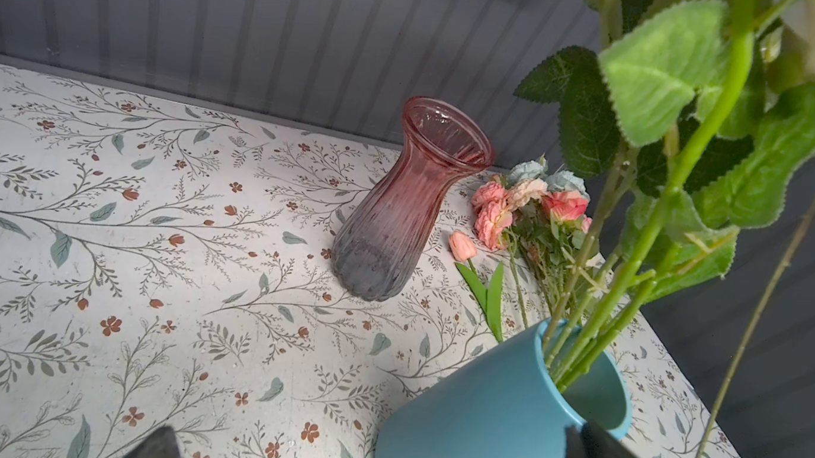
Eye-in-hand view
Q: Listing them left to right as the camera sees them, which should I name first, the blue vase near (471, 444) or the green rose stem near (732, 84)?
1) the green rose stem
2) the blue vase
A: 2
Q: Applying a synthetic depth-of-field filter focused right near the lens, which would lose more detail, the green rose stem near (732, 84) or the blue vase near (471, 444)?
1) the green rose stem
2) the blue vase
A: 2
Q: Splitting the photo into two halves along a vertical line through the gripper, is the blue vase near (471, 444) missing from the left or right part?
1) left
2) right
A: 1
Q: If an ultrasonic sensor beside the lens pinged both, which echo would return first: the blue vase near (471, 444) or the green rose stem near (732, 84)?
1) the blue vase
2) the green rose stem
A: 2
